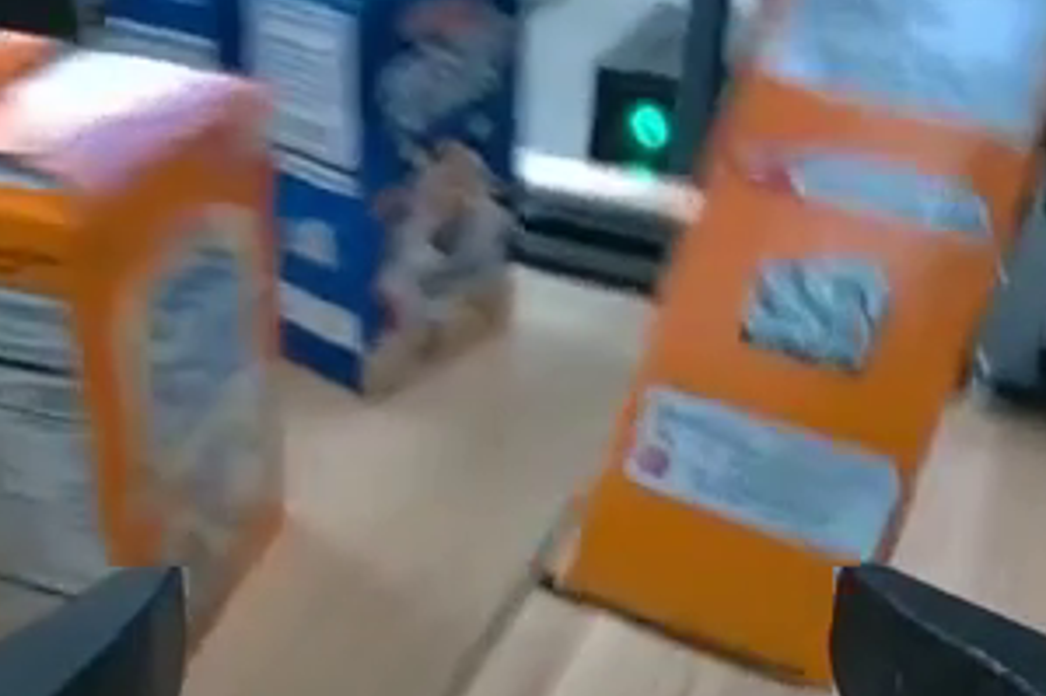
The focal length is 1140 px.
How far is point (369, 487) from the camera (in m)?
0.312
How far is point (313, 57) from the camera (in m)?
0.295
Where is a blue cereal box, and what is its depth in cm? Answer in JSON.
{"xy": [386, 12], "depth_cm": 28.6}
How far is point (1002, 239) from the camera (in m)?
0.150
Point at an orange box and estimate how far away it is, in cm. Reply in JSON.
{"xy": [876, 148], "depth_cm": 15.4}
